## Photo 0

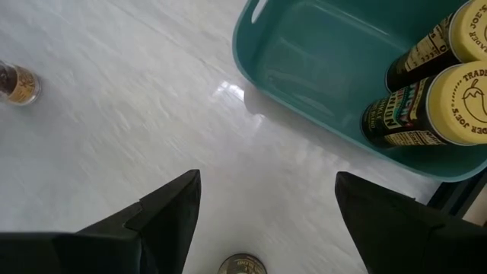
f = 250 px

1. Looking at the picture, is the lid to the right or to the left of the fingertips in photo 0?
right
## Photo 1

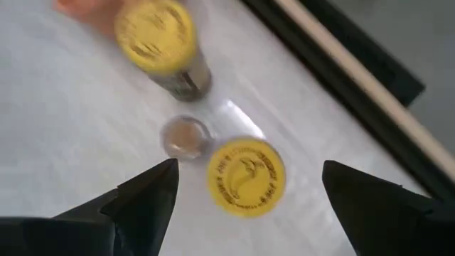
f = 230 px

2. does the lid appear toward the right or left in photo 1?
left
